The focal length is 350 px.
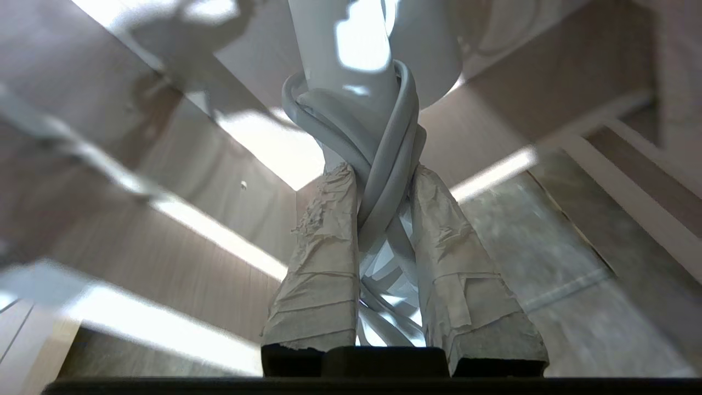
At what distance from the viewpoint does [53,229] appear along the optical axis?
19.4 centimetres

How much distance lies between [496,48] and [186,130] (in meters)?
0.28

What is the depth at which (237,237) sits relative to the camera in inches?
11.76

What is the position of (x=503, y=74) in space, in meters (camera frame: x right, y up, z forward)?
(0.132, 0.107, 0.302)

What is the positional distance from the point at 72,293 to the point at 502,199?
0.36m

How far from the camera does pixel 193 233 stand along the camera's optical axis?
0.27 metres

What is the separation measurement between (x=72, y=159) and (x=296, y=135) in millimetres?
198

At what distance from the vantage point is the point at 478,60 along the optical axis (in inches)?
12.34

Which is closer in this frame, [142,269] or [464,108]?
[142,269]

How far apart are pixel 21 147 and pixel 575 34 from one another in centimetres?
38.7

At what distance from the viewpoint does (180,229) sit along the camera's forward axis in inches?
10.47

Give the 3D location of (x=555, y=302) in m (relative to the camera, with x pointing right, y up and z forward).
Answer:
(0.186, -0.094, 0.316)

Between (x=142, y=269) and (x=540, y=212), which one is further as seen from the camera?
(x=540, y=212)

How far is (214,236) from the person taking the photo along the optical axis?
28.7cm

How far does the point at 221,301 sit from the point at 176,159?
117mm

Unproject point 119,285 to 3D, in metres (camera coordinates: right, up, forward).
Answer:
(-0.138, -0.052, 0.211)

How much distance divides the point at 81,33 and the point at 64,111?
7.7 centimetres

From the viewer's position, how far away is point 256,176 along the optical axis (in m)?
0.36

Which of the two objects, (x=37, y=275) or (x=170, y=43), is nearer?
(x=37, y=275)

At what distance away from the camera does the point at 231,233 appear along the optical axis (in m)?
0.29

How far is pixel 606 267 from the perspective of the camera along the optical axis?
30.1cm

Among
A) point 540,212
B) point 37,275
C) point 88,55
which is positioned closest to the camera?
point 37,275

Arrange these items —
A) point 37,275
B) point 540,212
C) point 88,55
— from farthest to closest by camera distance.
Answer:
point 540,212 > point 88,55 > point 37,275
